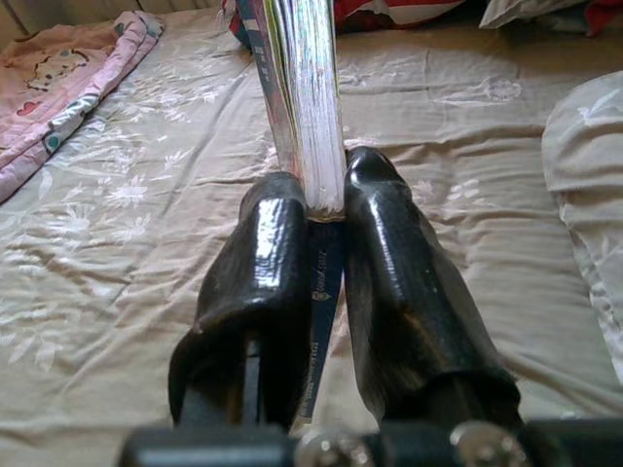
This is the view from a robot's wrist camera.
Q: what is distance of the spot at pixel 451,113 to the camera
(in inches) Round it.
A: About 26 in.
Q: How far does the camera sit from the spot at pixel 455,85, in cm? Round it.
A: About 70 cm.
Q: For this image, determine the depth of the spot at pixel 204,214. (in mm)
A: About 592 mm.
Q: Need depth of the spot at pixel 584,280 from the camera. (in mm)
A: About 404 mm.
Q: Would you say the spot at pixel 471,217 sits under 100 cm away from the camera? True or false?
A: True.
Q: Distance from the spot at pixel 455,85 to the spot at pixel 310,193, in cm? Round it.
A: About 72 cm.
